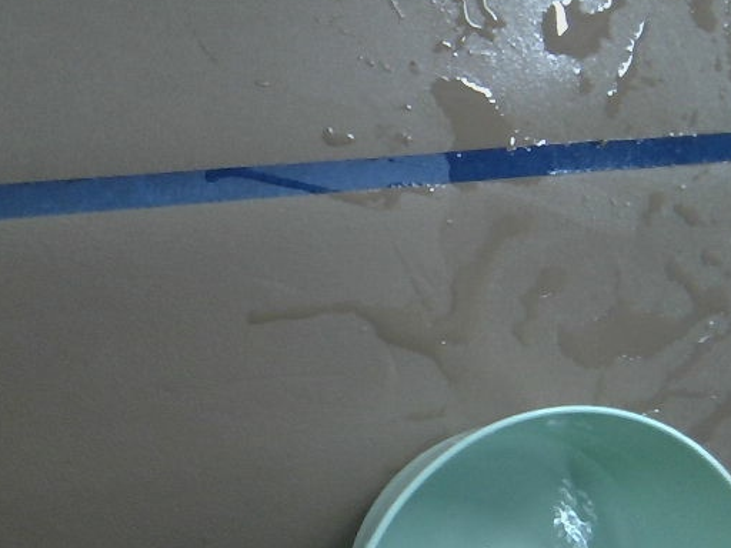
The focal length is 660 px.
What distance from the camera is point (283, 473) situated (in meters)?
0.190

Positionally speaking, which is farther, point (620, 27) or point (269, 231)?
point (620, 27)

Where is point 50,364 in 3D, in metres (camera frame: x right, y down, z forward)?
(-0.086, 0.025, 0.178)

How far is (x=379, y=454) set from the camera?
0.647 feet

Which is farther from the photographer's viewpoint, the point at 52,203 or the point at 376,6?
the point at 376,6

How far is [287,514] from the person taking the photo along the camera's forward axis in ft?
0.620

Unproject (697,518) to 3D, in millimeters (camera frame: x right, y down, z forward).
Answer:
(96, 71, 193)

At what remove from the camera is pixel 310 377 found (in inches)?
7.67

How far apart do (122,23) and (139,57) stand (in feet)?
0.036

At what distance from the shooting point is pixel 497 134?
0.713 feet

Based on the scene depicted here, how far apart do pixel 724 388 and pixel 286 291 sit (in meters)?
0.152

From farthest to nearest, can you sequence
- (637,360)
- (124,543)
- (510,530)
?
1. (637,360)
2. (510,530)
3. (124,543)

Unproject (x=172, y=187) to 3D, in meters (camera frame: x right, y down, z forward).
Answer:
(-0.056, -0.025, 0.191)

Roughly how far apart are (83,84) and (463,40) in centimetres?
11.7

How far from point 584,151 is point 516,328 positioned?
0.064m

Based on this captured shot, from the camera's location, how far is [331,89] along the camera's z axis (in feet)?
0.674

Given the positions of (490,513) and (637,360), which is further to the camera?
(637,360)

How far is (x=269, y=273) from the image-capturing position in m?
0.195

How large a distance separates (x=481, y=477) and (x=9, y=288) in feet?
0.475

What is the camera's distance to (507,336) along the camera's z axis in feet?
0.693

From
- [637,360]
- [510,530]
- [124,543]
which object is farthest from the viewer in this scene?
[637,360]

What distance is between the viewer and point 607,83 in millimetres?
229

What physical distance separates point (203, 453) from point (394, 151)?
0.351ft
